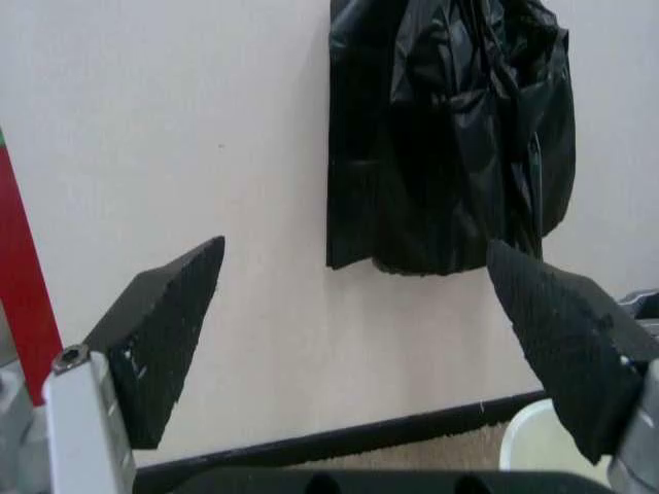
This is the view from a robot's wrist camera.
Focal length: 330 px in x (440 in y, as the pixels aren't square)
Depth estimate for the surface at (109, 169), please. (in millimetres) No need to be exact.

463

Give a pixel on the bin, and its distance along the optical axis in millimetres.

(534, 443), 428 millimetres

